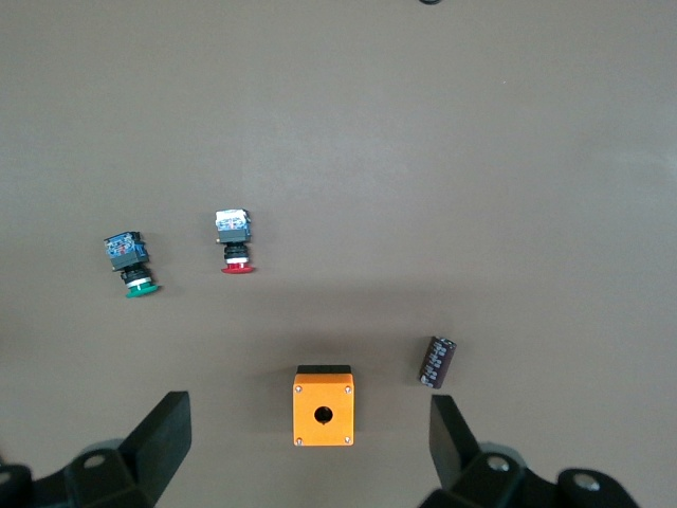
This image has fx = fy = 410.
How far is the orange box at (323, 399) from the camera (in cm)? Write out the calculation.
True size ≈ 9.6 cm
Endpoints: (323, 365), (323, 445)
Size in pixels = 445 − 365 = 80 px
Depth = focal length × true size / size in pixels = 410 × 9.6 / 80 = 49.2 cm
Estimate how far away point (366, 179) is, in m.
0.52
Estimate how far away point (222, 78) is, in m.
0.50
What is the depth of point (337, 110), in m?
0.51
